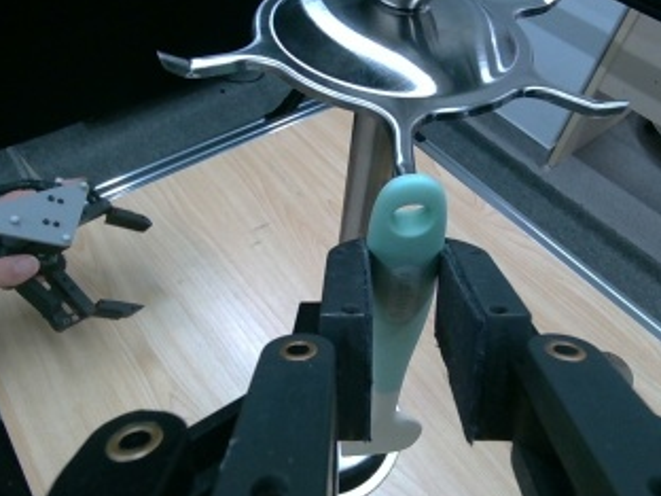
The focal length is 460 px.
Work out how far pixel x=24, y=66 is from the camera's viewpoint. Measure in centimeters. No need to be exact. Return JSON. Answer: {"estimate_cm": 133}
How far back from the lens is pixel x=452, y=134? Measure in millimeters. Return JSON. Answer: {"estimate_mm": 1694}
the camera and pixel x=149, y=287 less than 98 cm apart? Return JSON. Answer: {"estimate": true}
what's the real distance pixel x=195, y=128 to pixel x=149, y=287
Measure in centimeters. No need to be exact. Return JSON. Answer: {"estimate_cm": 124}
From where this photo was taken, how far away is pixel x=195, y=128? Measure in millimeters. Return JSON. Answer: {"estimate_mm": 1656}
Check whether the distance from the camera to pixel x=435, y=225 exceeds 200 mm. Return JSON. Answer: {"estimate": false}
